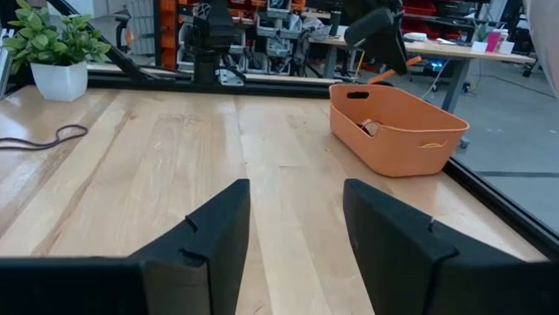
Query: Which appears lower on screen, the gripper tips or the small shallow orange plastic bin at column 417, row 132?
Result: In the picture, the gripper tips appear lower than the small shallow orange plastic bin at column 417, row 132.
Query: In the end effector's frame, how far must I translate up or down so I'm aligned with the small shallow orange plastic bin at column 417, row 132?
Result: Move 9 cm down.
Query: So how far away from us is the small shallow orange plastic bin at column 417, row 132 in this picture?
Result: Its depth is about 42 cm.
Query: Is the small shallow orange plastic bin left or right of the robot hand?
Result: For the small shallow orange plastic bin, it's right.
